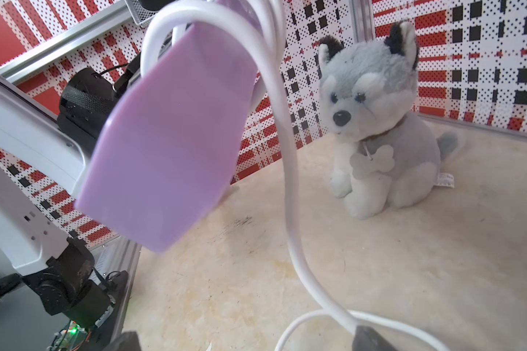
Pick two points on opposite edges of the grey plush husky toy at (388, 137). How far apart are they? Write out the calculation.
Physical size ≈ 21.7 cm
Edge pixels: (369, 41), (402, 207)
Size in pixels = √((402 − 369)² + (207 − 41)²) = 169 px
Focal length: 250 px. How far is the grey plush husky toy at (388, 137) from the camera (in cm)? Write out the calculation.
Depth = focal length × physical size ÷ size in pixels = 250 × 21.7 ÷ 169 = 32.1 cm
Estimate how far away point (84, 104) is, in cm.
25.3
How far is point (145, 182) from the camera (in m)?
0.066
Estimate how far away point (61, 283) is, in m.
0.374
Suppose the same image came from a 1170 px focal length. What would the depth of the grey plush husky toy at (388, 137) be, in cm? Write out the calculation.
Depth = focal length × physical size ÷ size in pixels = 1170 × 21.7 ÷ 169 = 150.2 cm
